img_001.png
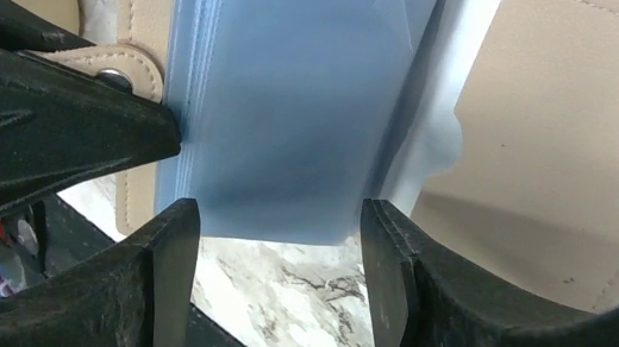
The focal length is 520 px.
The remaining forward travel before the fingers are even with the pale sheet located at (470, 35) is 31 millimetres.
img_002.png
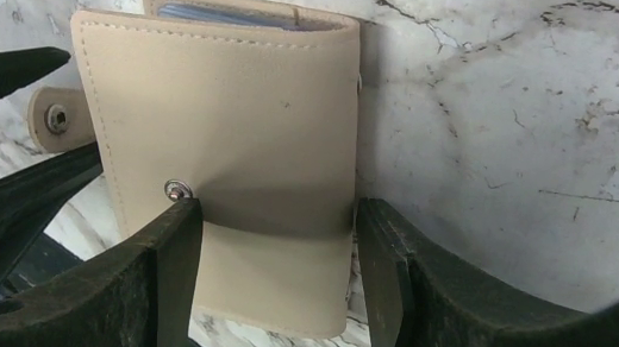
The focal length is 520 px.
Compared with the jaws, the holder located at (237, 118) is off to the left.
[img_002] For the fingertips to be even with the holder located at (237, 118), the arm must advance 8 millimetres.
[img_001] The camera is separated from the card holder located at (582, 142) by 130 millimetres.
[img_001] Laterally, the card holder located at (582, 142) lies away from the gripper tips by 77 millimetres right.
